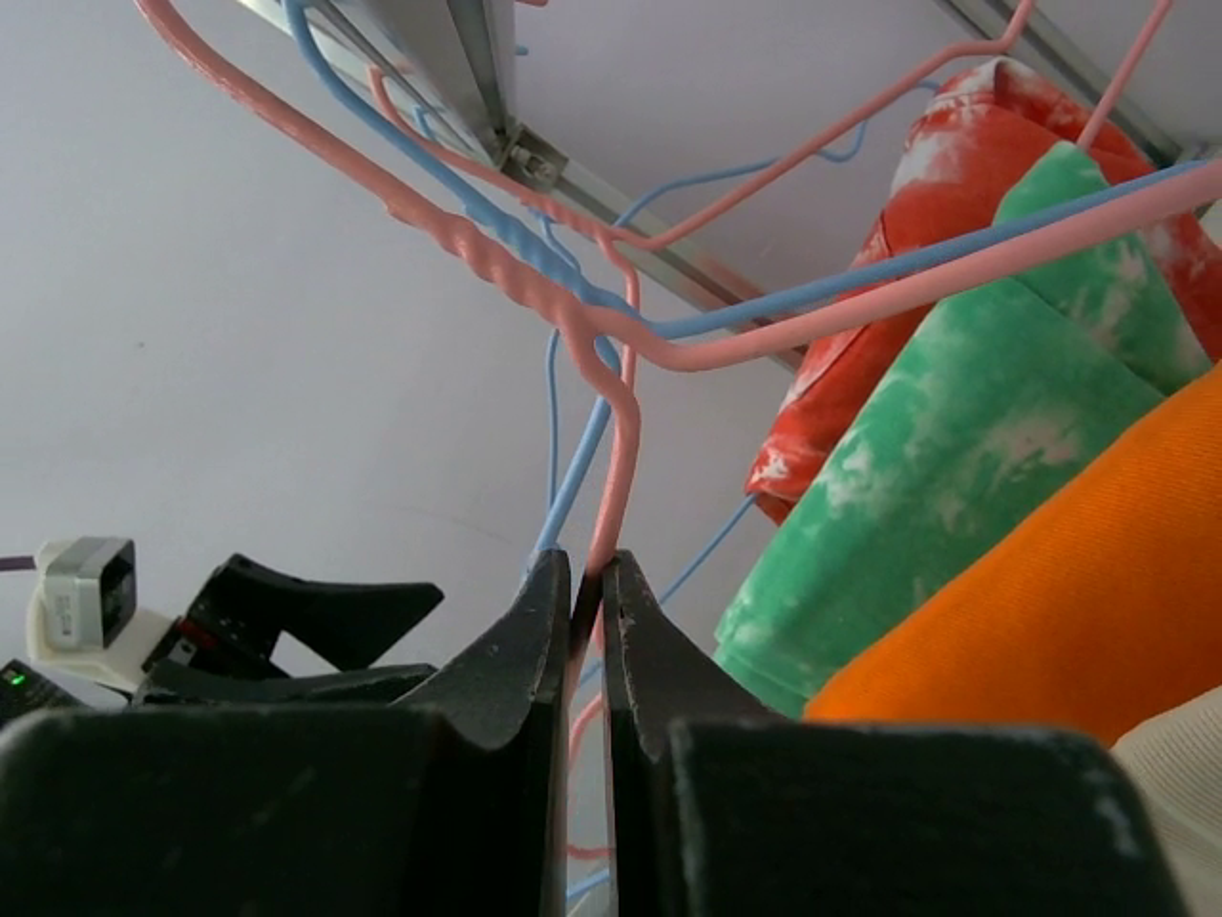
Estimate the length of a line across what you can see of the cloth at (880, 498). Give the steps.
True size: about 20.6 cm
Endpoints: (719, 633), (1154, 269)
Size in the image = sqrt((1154 - 719)^2 + (633 - 269)^2) = 567 px
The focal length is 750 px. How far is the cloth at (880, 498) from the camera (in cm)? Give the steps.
Distance from the camera = focal length * true size / size in the image = 750 * 20.6 / 567 = 27.2 cm
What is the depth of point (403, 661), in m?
0.72
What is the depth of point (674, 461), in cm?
67.0
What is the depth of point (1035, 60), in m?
0.57
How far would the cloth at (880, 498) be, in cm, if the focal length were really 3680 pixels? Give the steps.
Distance from the camera = focal length * true size / size in the image = 3680 * 20.6 / 567 = 133.7 cm
